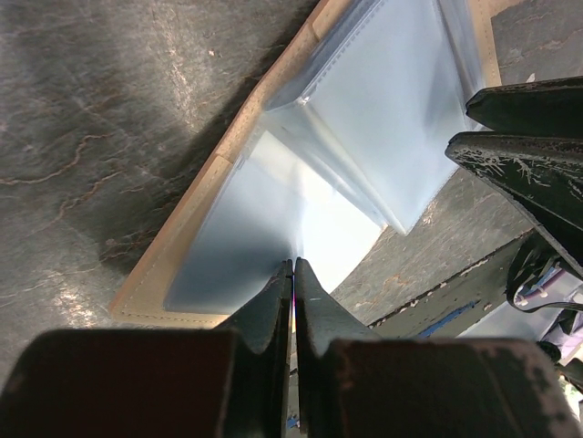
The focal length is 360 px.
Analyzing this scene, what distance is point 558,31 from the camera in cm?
17.3

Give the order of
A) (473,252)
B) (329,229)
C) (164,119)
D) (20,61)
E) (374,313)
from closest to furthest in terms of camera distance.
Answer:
1. (20,61)
2. (164,119)
3. (329,229)
4. (374,313)
5. (473,252)

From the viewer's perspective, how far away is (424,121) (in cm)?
13.8

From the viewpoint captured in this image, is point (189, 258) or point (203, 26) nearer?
point (203, 26)

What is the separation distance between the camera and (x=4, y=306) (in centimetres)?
9.7

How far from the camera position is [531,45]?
16.7 cm

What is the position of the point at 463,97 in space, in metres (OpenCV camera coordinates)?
(0.068, -0.051, 0.146)

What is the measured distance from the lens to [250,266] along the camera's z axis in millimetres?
136

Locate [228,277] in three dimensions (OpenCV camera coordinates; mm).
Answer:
(-25, 21, 132)

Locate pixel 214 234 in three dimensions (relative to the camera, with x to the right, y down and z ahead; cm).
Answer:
(-2.7, 0.5, 11.8)

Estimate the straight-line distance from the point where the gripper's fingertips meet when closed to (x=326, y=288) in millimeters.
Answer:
32

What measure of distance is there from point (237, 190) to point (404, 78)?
0.068m

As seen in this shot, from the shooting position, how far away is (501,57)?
15.9 cm

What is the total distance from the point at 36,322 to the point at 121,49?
0.272 ft

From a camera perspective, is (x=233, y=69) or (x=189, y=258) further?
(x=189, y=258)

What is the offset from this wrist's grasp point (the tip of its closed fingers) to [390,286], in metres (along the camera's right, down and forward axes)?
(0.061, 0.022, 0.076)

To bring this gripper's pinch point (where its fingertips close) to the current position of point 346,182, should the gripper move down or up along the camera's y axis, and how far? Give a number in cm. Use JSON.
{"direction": "up", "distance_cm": 3.4}

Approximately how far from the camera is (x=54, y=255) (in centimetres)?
9.7

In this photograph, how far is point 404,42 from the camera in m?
0.113

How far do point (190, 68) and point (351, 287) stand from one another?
0.473 ft

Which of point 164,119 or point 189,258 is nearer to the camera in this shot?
point 164,119

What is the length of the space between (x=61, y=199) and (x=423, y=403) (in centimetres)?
9.5

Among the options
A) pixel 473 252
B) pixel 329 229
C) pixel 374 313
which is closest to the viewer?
pixel 329 229

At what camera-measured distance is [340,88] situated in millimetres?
107

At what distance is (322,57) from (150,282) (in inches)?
3.36

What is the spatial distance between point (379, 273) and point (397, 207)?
6.2 centimetres

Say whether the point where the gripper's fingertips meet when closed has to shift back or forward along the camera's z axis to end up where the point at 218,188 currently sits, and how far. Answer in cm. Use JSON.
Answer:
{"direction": "back", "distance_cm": 4.0}
